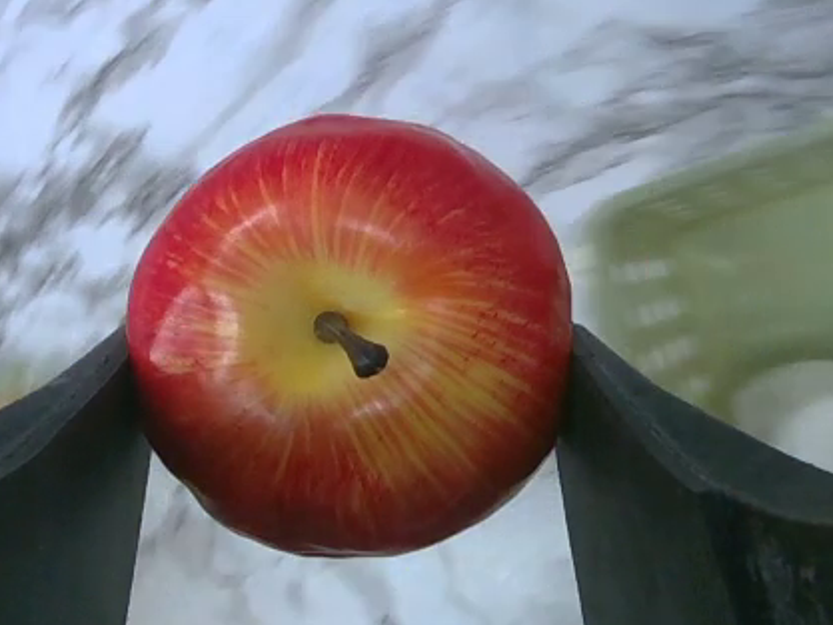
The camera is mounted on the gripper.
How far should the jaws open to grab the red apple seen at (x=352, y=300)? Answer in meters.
0.068
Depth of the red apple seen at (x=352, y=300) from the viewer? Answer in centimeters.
11.3
